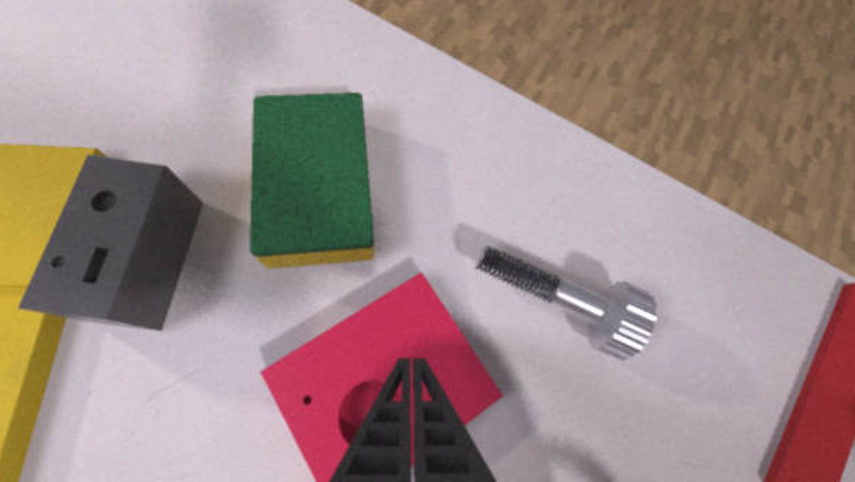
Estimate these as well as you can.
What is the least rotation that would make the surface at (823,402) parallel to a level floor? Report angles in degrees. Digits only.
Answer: 0
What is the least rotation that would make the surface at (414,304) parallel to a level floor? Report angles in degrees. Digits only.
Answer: 0
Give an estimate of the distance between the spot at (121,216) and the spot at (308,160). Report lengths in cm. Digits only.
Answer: 8.8
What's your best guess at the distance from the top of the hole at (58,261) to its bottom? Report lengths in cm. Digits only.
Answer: 0.3
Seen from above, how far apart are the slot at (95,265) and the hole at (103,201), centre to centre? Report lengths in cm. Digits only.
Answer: 3.0
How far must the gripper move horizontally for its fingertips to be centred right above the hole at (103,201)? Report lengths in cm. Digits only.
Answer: 15.6
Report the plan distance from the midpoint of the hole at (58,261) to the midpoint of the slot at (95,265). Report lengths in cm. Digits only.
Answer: 1.5
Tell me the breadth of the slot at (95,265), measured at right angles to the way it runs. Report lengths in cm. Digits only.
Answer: 0.6
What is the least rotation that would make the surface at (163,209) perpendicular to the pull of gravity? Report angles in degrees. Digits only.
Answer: 90
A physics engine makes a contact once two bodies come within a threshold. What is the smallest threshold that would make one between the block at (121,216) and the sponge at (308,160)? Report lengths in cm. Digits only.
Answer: 3.5
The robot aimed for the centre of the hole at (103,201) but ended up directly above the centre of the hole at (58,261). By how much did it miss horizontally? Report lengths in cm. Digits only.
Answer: 3.1
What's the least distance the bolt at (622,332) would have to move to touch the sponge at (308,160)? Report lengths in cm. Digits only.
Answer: 5.4
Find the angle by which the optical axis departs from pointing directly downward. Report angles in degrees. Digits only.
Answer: 19
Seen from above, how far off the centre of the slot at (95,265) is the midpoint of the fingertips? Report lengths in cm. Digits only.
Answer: 14.1
